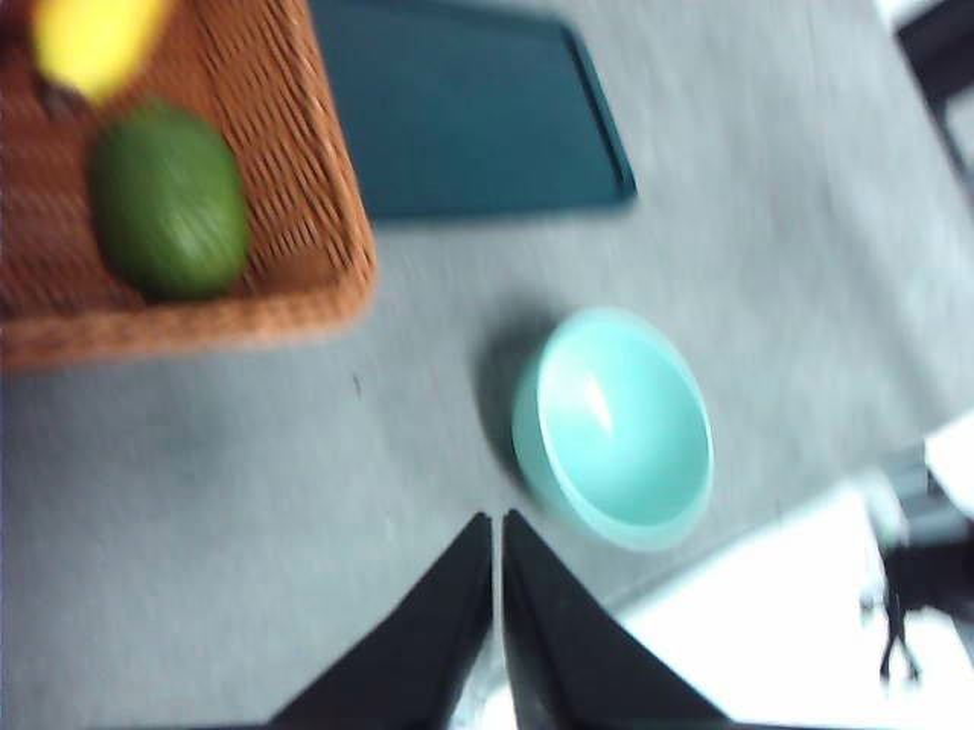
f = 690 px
For the arm to point straight at the banana at pixel column 95, row 40, its up/down shift in the gripper's own frame is 9.6 centimeters up.
In this image, the banana at pixel column 95, row 40 sits on the gripper's left.
The end effector reaches the avocado at pixel column 168, row 198 with its fingertips after moving 12.5 centimeters left, 3.9 centimeters up and 16.1 centimeters forward.
For alignment with the wicker basket at pixel column 297, row 169, the direction of travel is left.
